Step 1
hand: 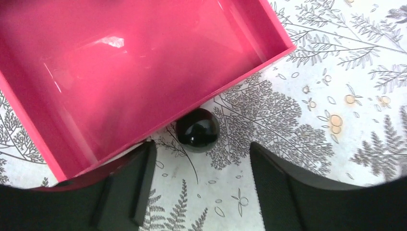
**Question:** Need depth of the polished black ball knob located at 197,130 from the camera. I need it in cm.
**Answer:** Roughly 13.2 centimeters

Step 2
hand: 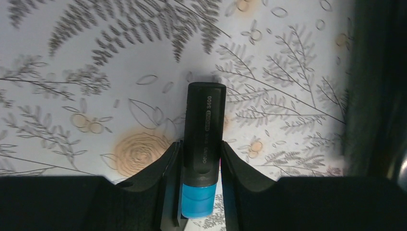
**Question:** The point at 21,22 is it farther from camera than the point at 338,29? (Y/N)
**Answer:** N

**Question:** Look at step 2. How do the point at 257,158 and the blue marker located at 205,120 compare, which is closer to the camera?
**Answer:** The blue marker located at 205,120

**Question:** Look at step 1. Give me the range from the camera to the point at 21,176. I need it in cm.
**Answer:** Roughly 15.2 centimeters

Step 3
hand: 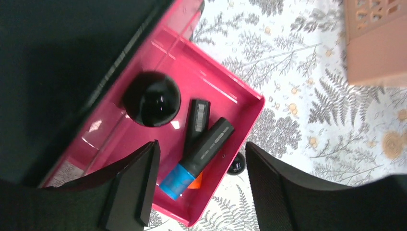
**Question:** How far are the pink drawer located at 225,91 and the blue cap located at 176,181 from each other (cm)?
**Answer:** Roughly 12.7 centimeters

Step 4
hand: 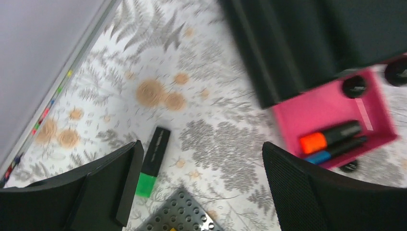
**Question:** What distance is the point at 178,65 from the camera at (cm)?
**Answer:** Roughly 33.9 centimeters

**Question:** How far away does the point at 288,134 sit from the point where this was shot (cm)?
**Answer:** Roughly 33.0 centimeters

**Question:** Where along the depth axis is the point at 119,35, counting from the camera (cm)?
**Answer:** Roughly 33.7 centimeters

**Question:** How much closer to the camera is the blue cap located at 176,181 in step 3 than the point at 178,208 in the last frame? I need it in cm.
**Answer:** 8.2 centimeters

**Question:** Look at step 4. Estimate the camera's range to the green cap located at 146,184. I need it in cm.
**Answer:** Roughly 29.9 centimeters

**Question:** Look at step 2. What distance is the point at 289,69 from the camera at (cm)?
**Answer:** Roughly 14.4 centimeters

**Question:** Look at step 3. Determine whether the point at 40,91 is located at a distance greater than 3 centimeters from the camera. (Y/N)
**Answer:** Y

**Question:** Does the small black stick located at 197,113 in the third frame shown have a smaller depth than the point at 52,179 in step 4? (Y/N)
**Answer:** N

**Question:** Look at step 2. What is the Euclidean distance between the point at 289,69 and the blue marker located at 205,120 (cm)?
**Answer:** Roughly 7.1 centimeters

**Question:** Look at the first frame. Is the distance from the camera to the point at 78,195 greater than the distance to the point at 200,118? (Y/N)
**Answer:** N

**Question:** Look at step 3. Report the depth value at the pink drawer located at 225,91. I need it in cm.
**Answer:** Roughly 27.0 centimeters

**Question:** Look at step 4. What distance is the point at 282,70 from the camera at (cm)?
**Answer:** Roughly 21.9 centimeters

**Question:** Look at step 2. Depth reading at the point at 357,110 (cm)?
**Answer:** Roughly 16.3 centimeters

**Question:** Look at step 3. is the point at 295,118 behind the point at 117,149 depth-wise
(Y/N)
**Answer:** Y

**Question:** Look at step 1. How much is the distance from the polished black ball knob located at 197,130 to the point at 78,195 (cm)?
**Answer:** Roughly 8.0 centimeters

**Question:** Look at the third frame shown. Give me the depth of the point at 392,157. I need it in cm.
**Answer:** Roughly 33.8 centimeters

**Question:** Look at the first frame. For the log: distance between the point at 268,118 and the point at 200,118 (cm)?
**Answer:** Roughly 6.8 centimeters

